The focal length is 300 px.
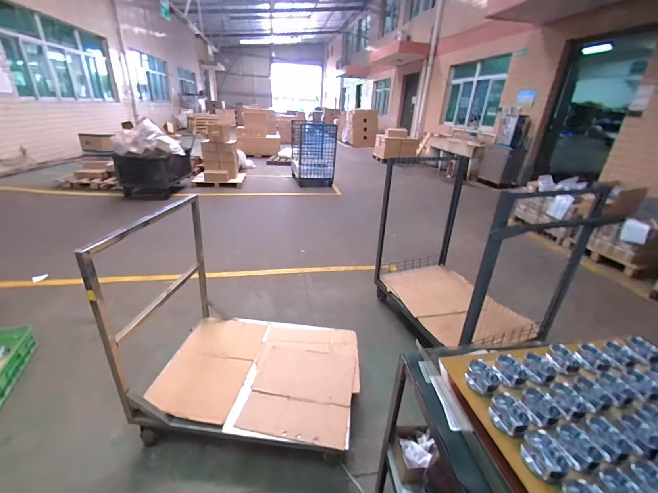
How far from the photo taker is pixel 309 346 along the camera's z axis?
1.71 meters

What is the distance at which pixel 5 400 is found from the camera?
1476 mm

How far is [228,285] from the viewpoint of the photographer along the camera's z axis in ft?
8.26

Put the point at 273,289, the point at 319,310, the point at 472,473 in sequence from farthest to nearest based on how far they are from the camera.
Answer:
the point at 273,289
the point at 319,310
the point at 472,473

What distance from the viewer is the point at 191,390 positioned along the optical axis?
1.41 m

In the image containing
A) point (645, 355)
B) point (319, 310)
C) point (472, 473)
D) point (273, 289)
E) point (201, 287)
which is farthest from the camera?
point (273, 289)

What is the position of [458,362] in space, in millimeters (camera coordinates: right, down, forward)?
(328, 294, 757)

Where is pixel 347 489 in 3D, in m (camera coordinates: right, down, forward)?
(0.073, 0.983, 1.211)

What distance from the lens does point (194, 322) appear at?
86.31 inches

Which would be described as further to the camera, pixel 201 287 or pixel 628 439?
pixel 201 287

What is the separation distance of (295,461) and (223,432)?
33.2 cm

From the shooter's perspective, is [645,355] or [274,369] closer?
[645,355]

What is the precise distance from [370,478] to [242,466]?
1.776ft

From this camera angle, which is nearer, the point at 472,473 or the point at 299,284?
the point at 472,473

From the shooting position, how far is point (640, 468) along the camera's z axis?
0.55 metres

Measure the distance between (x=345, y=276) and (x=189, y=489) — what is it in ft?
5.33

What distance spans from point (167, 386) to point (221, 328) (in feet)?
1.46

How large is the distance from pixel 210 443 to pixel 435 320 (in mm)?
1319

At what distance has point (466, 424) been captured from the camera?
2.239ft

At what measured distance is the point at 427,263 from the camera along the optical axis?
2.41m

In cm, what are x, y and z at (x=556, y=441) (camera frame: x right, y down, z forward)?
(45.7, 39.1, 60.0)

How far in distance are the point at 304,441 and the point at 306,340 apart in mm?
562

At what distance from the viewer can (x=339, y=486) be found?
1.22 m
